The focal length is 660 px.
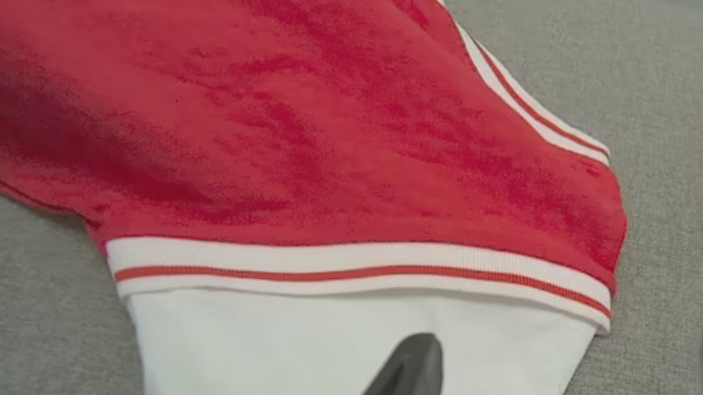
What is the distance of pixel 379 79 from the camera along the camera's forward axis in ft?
0.785

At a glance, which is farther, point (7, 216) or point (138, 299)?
point (7, 216)

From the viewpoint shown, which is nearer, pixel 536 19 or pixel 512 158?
pixel 512 158

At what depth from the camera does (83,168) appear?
0.246 metres

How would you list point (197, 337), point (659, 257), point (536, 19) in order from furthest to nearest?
point (536, 19)
point (659, 257)
point (197, 337)

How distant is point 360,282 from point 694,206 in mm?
146

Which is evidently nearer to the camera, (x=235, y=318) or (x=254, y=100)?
(x=235, y=318)

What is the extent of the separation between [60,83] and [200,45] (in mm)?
42

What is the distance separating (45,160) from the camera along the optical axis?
25.1cm

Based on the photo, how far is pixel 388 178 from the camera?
230 mm

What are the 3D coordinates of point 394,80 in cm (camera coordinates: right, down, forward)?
(1.5, -4.0, 23.8)

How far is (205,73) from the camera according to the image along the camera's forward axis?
0.243 metres

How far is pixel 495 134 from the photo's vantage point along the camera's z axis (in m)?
0.229

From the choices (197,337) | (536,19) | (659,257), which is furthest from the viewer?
(536,19)

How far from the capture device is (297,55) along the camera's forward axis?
0.807 ft

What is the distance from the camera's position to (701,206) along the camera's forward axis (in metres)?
0.254

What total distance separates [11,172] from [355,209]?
0.114m

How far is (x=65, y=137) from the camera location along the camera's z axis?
0.241 m

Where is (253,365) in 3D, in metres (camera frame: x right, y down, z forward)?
(-0.028, 0.049, 0.203)

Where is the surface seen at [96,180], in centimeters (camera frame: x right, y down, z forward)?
(-7.9, -0.4, 24.5)

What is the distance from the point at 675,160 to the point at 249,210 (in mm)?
182

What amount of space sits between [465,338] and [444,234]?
0.036 meters

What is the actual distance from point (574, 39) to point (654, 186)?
122 mm
